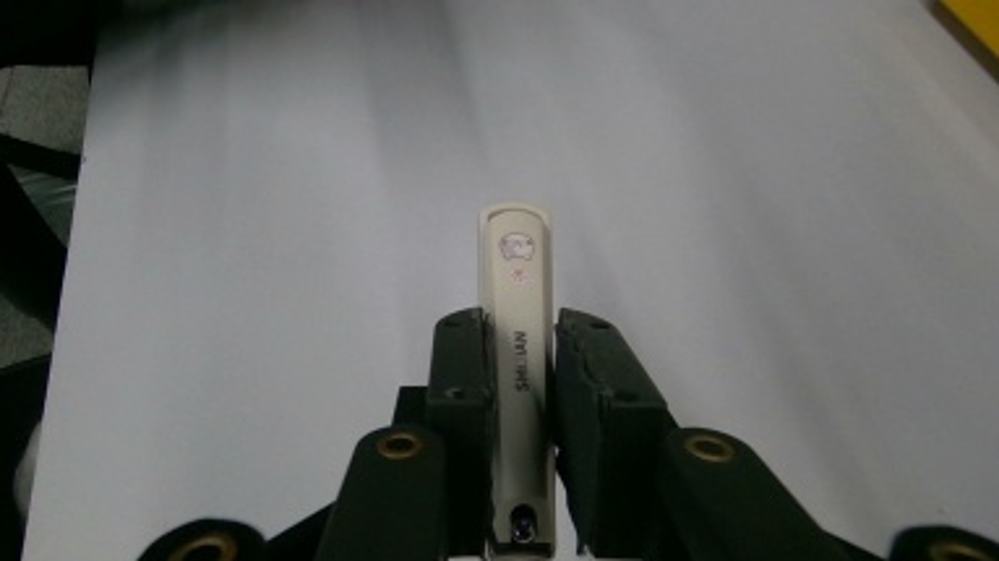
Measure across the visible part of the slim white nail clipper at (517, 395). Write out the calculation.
Real size ≈ 6.1 cm
Edge pixels: (514, 204), (520, 556)
Size in pixels = √((520 − 514)² + (556 − 204)²) = 352 px
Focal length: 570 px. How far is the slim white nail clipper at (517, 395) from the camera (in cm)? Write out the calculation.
Distance = focal length × real size ÷ size in pixels = 570 × 6.1 ÷ 352 = 9.9 cm
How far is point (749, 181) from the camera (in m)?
0.20
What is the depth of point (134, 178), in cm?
24.3
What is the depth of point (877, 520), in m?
0.15
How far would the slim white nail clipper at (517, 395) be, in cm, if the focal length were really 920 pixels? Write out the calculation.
Distance = focal length × real size ÷ size in pixels = 920 × 6.1 ÷ 352 = 15.9 cm
